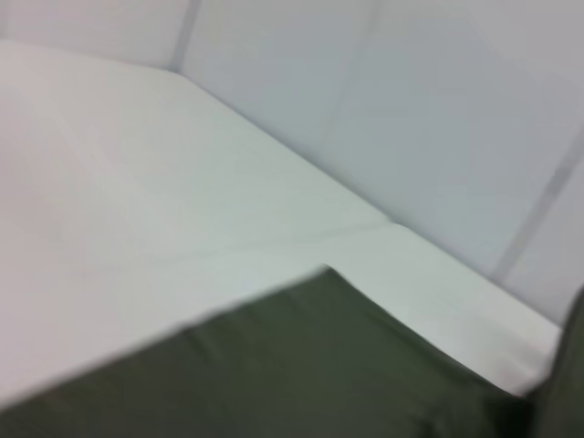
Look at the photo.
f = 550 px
Prompt: depth of point 553,30
(in inches) Return JSON.
Response: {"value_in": 31.4}

Prompt: How far is point 162,137 from me, looking through this camera? (in inches) Return JSON.
Response: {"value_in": 31.7}

Prompt: How far away from the viewer does point 21,122 sit? (in inches) Return JSON.
Response: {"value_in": 25.3}

Prompt: Estimate depth: point 13,97. (in inches) Return JSON.
Response: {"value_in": 27.4}

Prompt: Would you say point 231,61 is behind point 179,234, depth-wise, from the camera's view? Return JSON.
Response: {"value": true}

Prompt: Estimate the distance from the camera to point 313,307. (in inches) Return JSON.
Response: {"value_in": 21.5}

